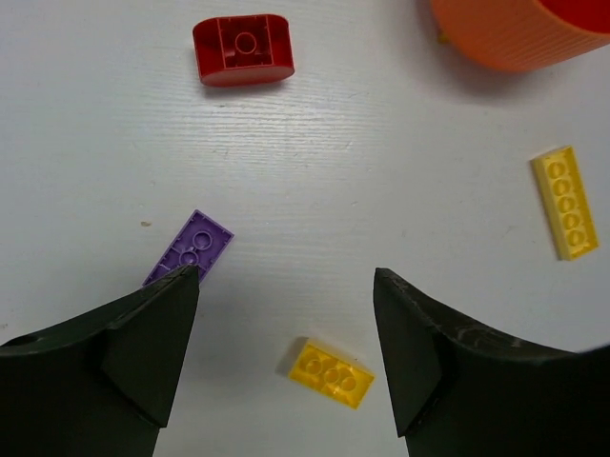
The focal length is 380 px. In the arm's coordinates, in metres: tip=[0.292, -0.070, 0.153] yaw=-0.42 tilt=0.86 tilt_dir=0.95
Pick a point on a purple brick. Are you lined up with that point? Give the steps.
Purple brick: at (202, 240)
Going straight down, the gripper lands at: (252, 246)
Offset right in the picture ~ -0.036 m
Offset up in the picture ~ 0.006 m
Picture right, in the arm's axes = (cos(yaw), sin(yaw)) = (cos(-0.42), sin(-0.42)) = (0.913, -0.408)
Picture up, in the arm's axes = (-sin(yaw), cos(yaw)) = (0.408, 0.913)
Move = offset right * picture right + offset up * picture up = -0.036 * (0.913, -0.408) + 0.006 * (0.408, 0.913) = (-0.030, 0.020) m
New position = tip + move = (0.292, -0.070) + (-0.030, 0.020) = (0.262, -0.050) m
Distance to move = sqrt((-0.030)**2 + 0.020**2) = 0.036 m
Lined up (within 0.02 m)? 0.036 >= 0.02, so no
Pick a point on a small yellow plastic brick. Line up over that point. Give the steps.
Small yellow plastic brick: at (556, 168)
Going straight down, the gripper lands at: (252, 246)
Offset right in the picture ~ 0.257 m
Offset up in the picture ~ 0.062 m
Picture right, in the arm's axes = (cos(yaw), sin(yaw)) = (cos(-0.42), sin(-0.42)) = (0.913, -0.408)
Picture up, in the arm's axes = (-sin(yaw), cos(yaw)) = (0.408, 0.913)
Move = offset right * picture right + offset up * picture up = 0.257 * (0.913, -0.408) + 0.062 * (0.408, 0.913) = (0.260, -0.048) m
New position = tip + move = (0.292, -0.070) + (0.260, -0.048) = (0.552, -0.118) m
Distance to move = sqrt(0.260**2 + (-0.048)**2) = 0.264 m
Lined up before moving (within 0.02 m)? 0.264 >= 0.02, so no
